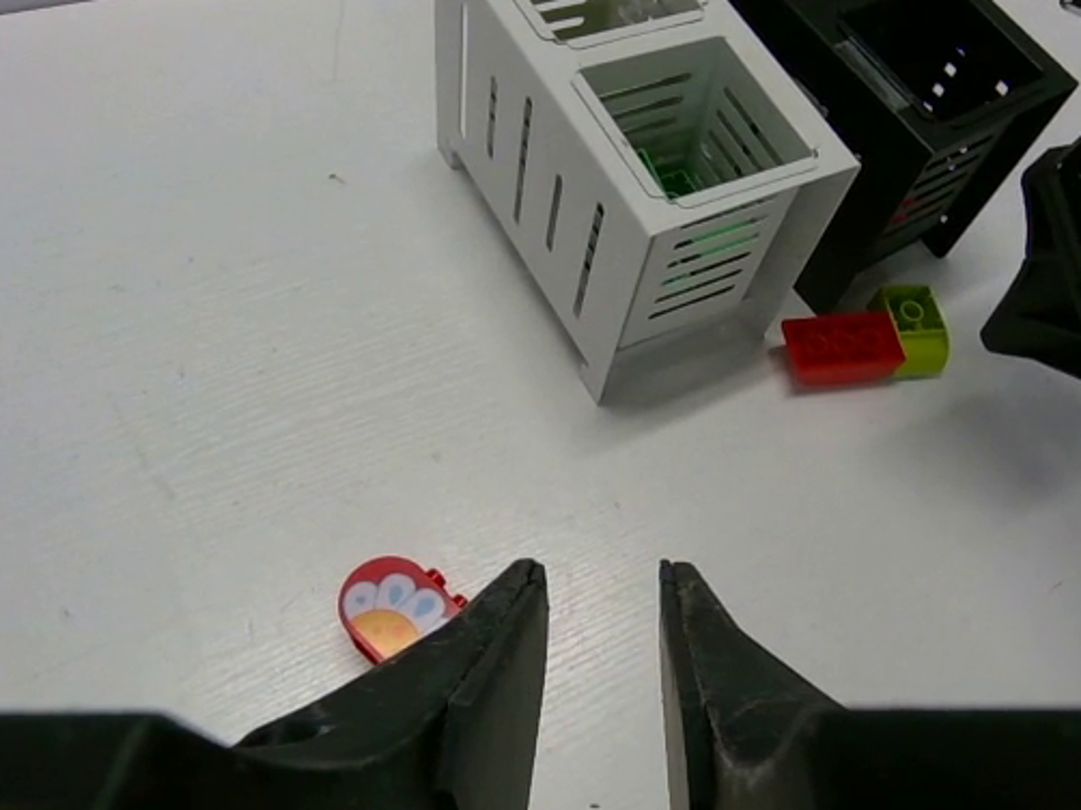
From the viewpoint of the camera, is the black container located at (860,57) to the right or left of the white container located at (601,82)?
right

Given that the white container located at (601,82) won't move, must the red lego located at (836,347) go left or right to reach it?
left

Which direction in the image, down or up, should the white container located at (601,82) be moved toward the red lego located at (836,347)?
down

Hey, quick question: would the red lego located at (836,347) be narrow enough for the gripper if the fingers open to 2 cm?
no

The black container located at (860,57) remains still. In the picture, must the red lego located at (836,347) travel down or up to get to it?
up

